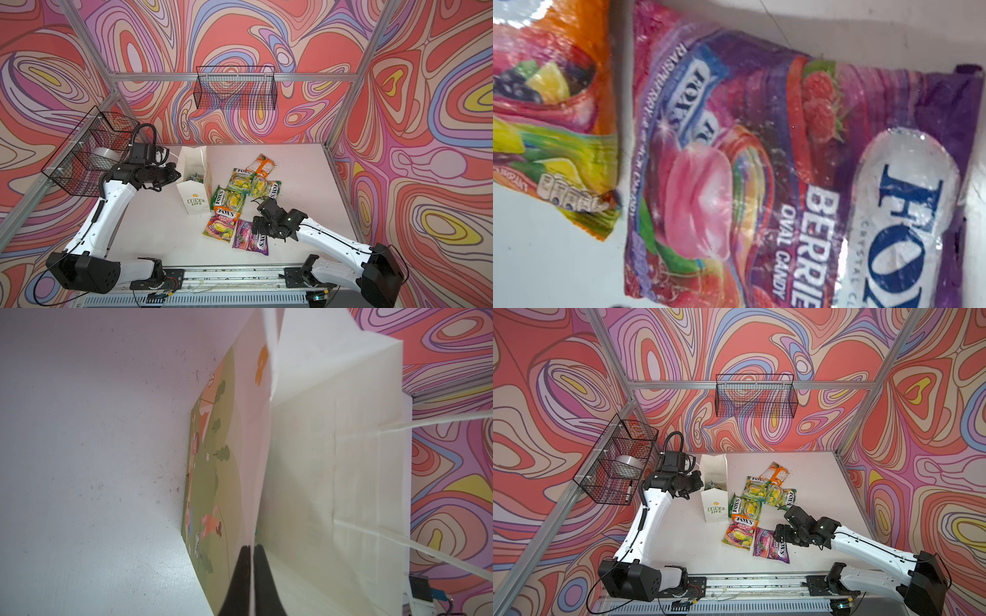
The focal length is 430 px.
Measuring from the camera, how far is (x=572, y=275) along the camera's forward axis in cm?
27.8

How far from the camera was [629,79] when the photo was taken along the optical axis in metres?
0.207

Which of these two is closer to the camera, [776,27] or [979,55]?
[979,55]

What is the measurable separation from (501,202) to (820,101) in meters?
0.230

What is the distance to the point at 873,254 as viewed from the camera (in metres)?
0.140

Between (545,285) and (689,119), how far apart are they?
7.20 inches

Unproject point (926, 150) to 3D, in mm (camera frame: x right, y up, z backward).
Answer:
(59, 1, -126)

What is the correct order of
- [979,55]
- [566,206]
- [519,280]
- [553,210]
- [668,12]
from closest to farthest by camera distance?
1. [979,55]
2. [668,12]
3. [566,206]
4. [553,210]
5. [519,280]

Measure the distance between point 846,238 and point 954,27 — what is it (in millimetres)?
75

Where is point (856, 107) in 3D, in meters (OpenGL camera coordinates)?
(0.037, 0.014, -0.130)

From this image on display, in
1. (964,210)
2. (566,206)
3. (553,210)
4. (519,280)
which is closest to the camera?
(964,210)

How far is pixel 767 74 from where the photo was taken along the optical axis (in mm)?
142

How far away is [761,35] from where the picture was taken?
0.167m

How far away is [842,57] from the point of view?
15.2 cm

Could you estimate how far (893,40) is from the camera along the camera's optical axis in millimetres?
139

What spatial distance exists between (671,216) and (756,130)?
0.166ft

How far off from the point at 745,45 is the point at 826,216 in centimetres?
6.3

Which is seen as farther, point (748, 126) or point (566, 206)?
point (566, 206)

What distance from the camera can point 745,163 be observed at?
0.489 feet

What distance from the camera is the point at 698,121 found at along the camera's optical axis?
6.19 inches

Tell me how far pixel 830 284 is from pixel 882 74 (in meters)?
0.068

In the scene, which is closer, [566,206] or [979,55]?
[979,55]

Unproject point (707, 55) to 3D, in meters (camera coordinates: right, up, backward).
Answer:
(-0.010, 0.034, -0.156)
